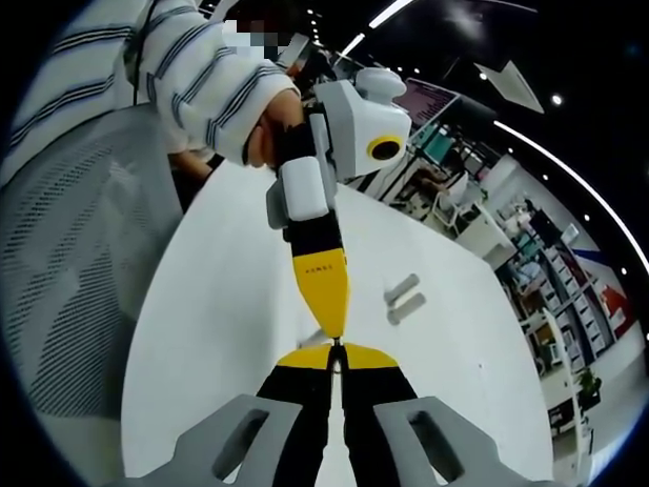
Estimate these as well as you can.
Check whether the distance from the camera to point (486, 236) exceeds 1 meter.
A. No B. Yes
B.
